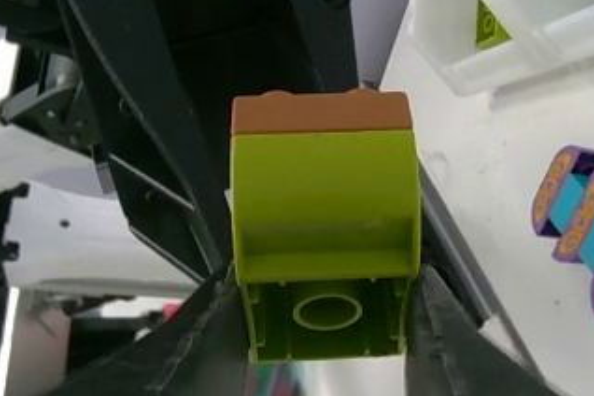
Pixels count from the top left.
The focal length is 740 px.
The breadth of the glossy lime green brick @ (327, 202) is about 3 centimeters.
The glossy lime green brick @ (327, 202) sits 13 centimeters from the camera.
